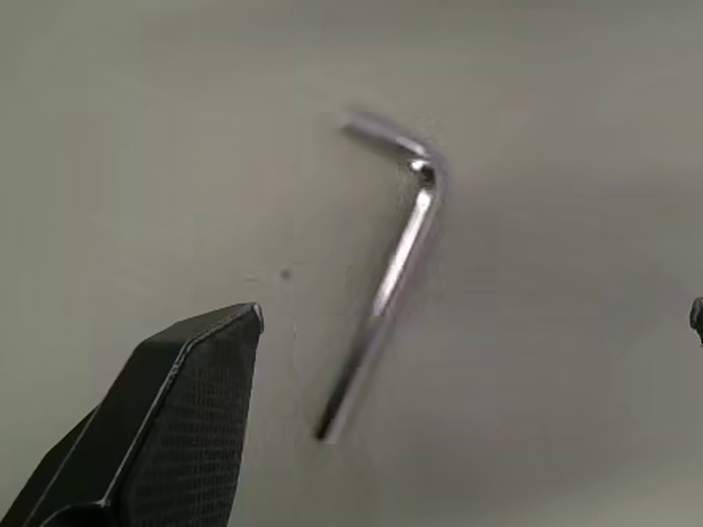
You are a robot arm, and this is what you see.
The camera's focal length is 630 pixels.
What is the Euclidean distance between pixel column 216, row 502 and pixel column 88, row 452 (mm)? 22 mm.
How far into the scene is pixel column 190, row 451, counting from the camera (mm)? 73 mm.
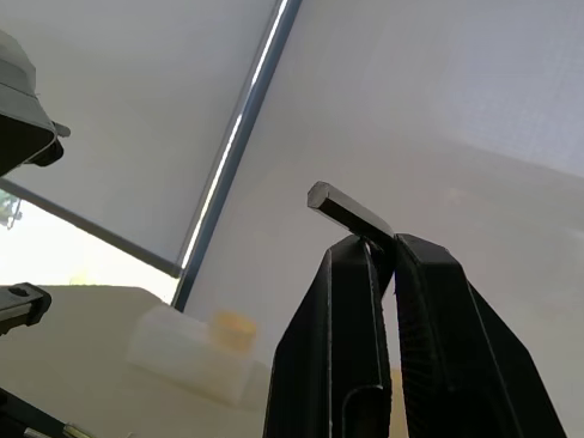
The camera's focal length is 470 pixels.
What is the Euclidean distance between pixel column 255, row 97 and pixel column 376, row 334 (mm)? 942 mm.
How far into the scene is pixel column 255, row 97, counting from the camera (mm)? 966 mm.
